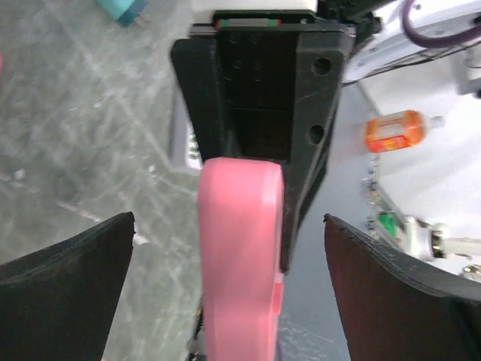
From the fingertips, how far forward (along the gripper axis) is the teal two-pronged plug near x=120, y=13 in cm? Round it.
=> around 32 cm
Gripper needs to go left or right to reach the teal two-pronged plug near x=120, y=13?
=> left
